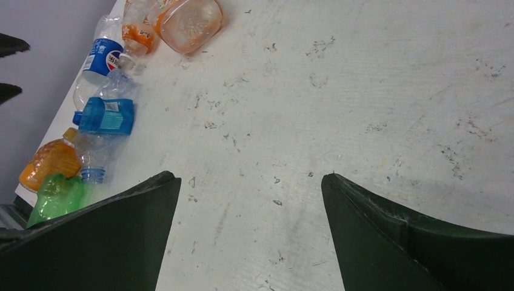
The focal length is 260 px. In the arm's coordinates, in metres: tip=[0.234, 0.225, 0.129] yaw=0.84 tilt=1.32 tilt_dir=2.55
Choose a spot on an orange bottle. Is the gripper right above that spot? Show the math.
Orange bottle: at (54, 160)
Going straight down, the gripper lands at: (314, 210)
Offset right in the image ≈ -0.416 m
Offset up in the image ≈ 0.105 m
Image right, in the arm's axes = (cos(yaw), sin(yaw)) = (cos(0.84), sin(0.84)) = (0.667, 0.745)
Image up, in the arm's axes = (-sin(yaw), cos(yaw)) = (-0.745, 0.667)
Move = offset right × image right + offset up × image up = -0.416 × (0.667, 0.745) + 0.105 × (-0.745, 0.667) = (-0.356, -0.240) m
New position = tip + move = (0.234, 0.225) + (-0.356, -0.240) = (-0.122, -0.015) m
Distance to move = √((-0.356)² + (-0.240)²) = 0.429 m
Lined up (within 0.02 m)? 0.429 ≥ 0.02, so no
